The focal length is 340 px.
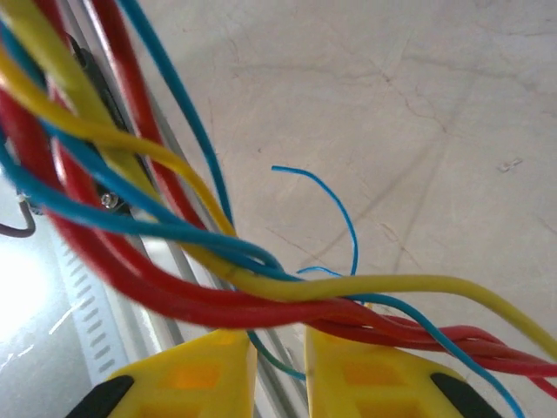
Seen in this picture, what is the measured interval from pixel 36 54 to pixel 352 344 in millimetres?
78

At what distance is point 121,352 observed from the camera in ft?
0.844

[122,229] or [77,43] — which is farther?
[77,43]

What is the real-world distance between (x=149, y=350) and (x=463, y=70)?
280 mm

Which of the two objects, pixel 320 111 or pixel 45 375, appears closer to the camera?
pixel 320 111

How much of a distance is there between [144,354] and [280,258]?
0.413 ft

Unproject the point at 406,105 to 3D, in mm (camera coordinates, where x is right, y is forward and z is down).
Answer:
(83, 214, -66)

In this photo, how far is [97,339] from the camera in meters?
0.270

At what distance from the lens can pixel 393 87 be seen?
0.220m

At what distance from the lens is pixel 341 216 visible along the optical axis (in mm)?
214

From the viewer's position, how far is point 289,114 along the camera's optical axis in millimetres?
247

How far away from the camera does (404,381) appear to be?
0.062 meters

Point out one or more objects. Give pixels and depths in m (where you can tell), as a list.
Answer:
- cables (261,292)
- marble table (418,113): 0.210 m

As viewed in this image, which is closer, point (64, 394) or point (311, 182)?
point (311, 182)

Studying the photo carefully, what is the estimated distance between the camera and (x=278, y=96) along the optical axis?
0.834 feet

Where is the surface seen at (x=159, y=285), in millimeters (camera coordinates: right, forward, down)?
(-19, 57, 13)

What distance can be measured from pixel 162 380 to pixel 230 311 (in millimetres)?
20

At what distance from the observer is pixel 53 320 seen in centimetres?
29.3
